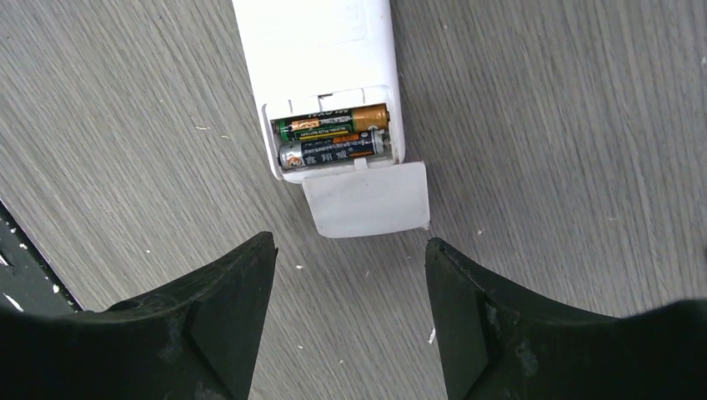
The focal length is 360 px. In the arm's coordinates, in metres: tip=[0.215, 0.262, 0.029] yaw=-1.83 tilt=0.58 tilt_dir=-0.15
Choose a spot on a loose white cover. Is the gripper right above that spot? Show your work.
Loose white cover: pixel (368, 201)
Where the gripper would land: (350, 233)
Offset right in the image ≈ 0.008 m
Offset up in the image ≈ 0.017 m
Image right, in the arm's axes = (cos(yaw), sin(yaw)) = (cos(-1.83), sin(-1.83)) = (-0.256, -0.967)
Image up, in the arm's axes = (-sin(yaw), cos(yaw)) = (0.967, -0.256)
Move = offset right × image right + offset up × image up = 0.008 × (-0.256, -0.967) + 0.017 × (0.967, -0.256) = (0.014, -0.012) m
New position = tip + move = (0.215, 0.262) + (0.014, -0.012) = (0.229, 0.250) m
Length of the move = √(0.014² + (-0.012)²) = 0.018 m
Lined up (within 0.02 m)? 0.018 < 0.02, so yes
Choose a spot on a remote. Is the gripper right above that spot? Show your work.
Remote: pixel (315, 46)
Where the gripper would land: (350, 233)
Offset right in the image ≈ -0.011 m
Offset up in the image ≈ 0.076 m
Image right, in the arm's axes = (cos(yaw), sin(yaw)) = (cos(-1.83), sin(-1.83)) = (-0.256, -0.967)
Image up, in the arm's axes = (-sin(yaw), cos(yaw)) = (0.967, -0.256)
Move = offset right × image right + offset up × image up = -0.011 × (-0.256, -0.967) + 0.076 × (0.967, -0.256) = (0.076, -0.009) m
New position = tip + move = (0.215, 0.262) + (0.076, -0.009) = (0.291, 0.253) m
Length of the move = √(0.076² + (-0.009)²) = 0.077 m
Lined up (within 0.02 m)? 0.077 ≥ 0.02, so no
